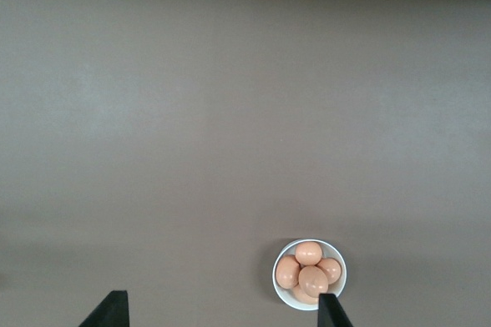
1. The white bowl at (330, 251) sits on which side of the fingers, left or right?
Right!
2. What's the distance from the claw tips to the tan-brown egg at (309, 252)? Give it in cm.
36.5 cm, roughly.
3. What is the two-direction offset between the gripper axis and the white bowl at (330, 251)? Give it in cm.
It's 15.0 cm right and 9.6 cm down in the gripper's frame.
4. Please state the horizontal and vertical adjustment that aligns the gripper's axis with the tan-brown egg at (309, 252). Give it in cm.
Move 11.1 cm right and 9.0 cm down.
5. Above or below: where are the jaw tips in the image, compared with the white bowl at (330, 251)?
The jaw tips appear below the white bowl at (330, 251) in the image.
